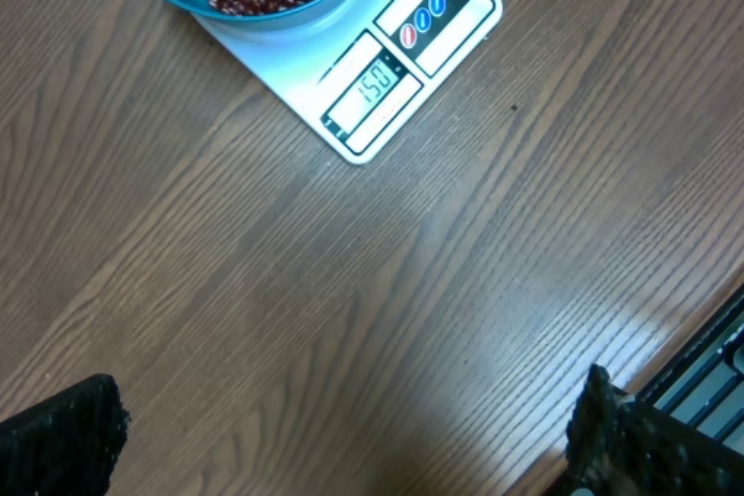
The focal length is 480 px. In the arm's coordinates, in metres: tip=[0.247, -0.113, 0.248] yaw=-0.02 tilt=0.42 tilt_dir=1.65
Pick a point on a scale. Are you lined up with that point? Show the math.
Scale: pixel (358, 65)
Where the gripper would land: (370, 267)
Offset right in the picture ≈ -0.008 m
Offset up in the picture ≈ 0.142 m
Picture right, in the arm's axes = (cos(yaw), sin(yaw)) = (cos(-0.02), sin(-0.02)) = (1.000, -0.020)
Picture up, in the arm's axes = (-sin(yaw), cos(yaw)) = (0.020, 1.000)
Move = offset right · picture right + offset up · picture up = -0.008 · (1.000, -0.020) + 0.142 · (0.020, 1.000) = (-0.005, 0.142) m
Goal = tip + move = (0.247, -0.113) + (-0.005, 0.142) = (0.242, 0.029) m
Length of the move = √((-0.005)² + 0.142²) = 0.142 m
Lined up (within 0.02 m)? 0.142 ≥ 0.02, so no
